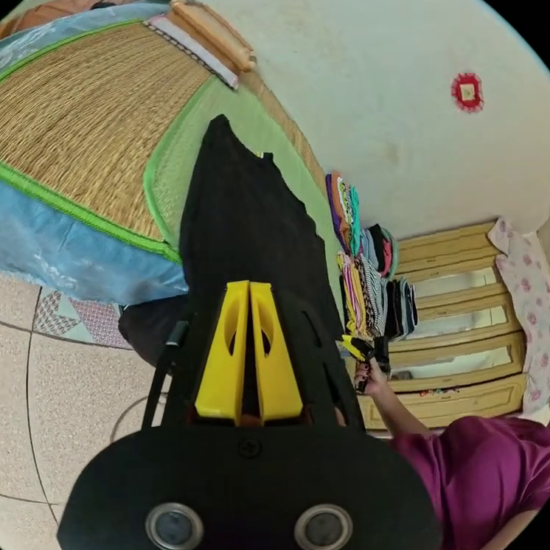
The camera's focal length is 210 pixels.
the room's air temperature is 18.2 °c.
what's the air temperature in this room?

it's 18.2 °c in the room.

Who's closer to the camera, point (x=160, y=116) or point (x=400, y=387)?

point (x=160, y=116)

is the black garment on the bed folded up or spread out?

it's spread out flat.

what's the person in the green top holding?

the top is actually purple; they're holding a black and yellow gripper.

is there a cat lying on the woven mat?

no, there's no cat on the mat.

